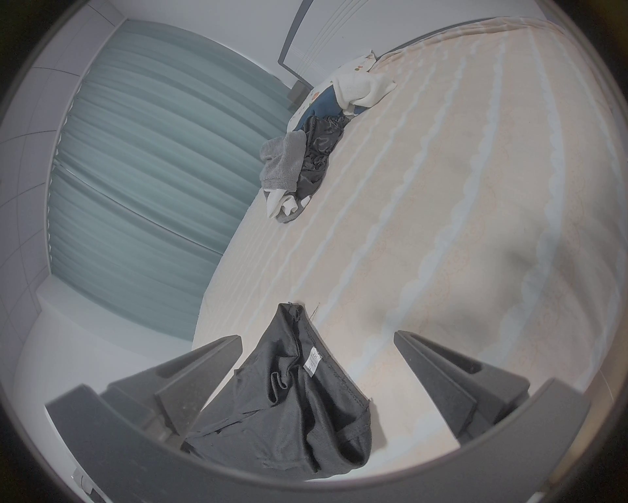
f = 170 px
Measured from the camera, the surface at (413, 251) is 14 centimetres away.
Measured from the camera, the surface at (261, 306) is 33 centimetres away.
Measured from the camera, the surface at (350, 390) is 12 centimetres away.
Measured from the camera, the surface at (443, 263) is 11 centimetres away.
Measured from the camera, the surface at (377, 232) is 18 centimetres away.
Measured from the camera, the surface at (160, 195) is 117 centimetres away.
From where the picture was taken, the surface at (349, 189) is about 26 centimetres away.
